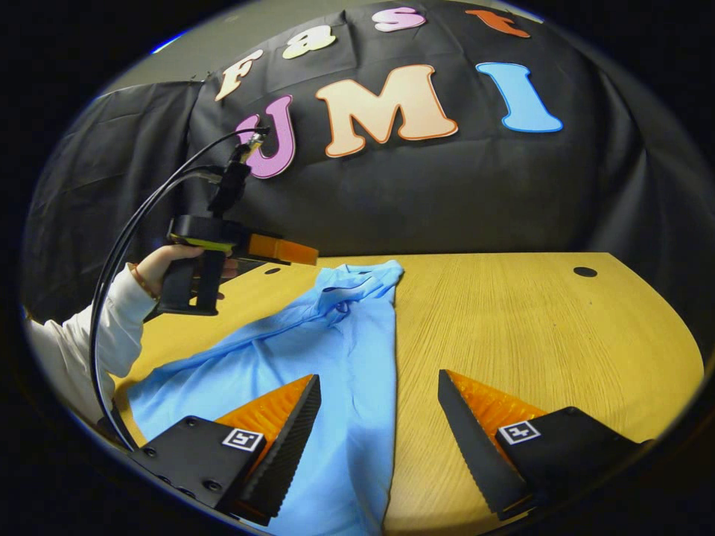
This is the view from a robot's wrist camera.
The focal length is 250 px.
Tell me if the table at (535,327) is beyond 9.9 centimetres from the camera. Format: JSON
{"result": true}

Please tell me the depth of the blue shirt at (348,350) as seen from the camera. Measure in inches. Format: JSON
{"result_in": 11.1}

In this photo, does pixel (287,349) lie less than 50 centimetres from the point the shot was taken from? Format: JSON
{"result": true}

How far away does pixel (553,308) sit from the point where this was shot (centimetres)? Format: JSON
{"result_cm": 25.9}

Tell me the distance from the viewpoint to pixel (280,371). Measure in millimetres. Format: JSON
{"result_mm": 260}

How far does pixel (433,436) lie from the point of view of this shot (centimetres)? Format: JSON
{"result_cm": 14.4}

